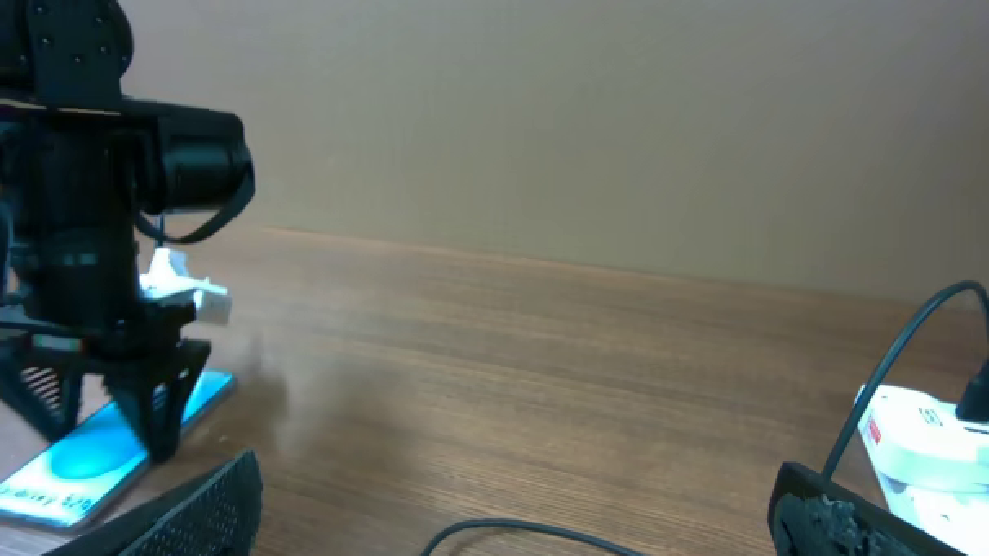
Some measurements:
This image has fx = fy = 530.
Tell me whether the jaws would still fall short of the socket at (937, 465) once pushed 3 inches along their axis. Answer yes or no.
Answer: yes
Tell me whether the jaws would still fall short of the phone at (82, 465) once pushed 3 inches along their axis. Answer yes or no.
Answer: yes
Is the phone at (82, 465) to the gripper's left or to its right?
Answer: For the phone at (82, 465), it's left.
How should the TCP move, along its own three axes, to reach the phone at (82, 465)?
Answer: Using the gripper's own axes, the move from the fingertips to the phone at (82, 465) is 271 millimetres to the left, 162 millimetres down and 178 millimetres forward.
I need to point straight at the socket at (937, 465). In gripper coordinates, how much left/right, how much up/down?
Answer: It's 227 millimetres to the right and 133 millimetres down.
